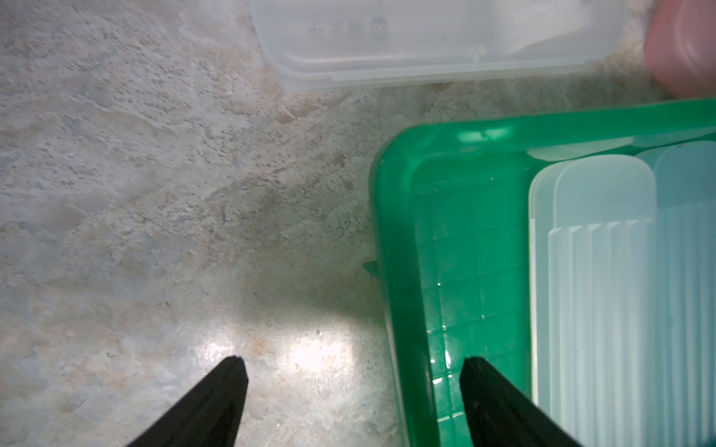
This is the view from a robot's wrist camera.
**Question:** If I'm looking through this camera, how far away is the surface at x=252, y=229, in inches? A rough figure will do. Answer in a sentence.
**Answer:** Looking through the camera, the surface at x=252, y=229 is about 5 inches away.

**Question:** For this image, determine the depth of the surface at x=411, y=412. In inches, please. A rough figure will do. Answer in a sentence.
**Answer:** From the lens, the surface at x=411, y=412 is about 4 inches away.

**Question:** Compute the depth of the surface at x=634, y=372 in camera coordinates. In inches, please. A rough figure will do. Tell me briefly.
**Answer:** The depth at the surface at x=634, y=372 is 7 inches.

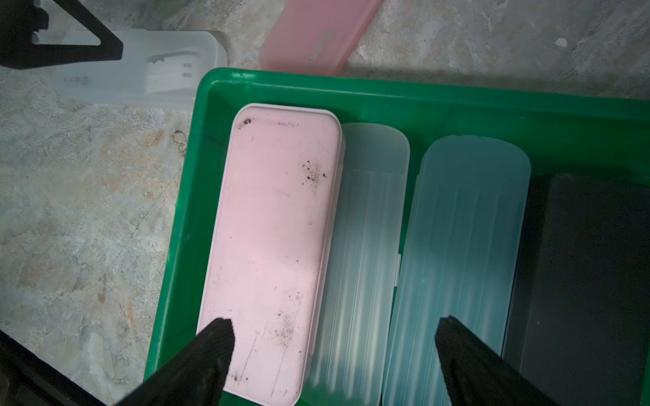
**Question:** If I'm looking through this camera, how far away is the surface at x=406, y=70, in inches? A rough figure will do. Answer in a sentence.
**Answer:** Looking through the camera, the surface at x=406, y=70 is about 8 inches away.

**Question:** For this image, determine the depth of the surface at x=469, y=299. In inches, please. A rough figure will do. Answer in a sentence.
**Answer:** From the lens, the surface at x=469, y=299 is about 7 inches away.

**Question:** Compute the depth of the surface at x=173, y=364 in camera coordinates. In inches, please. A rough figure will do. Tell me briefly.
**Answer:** The depth at the surface at x=173, y=364 is 3 inches.

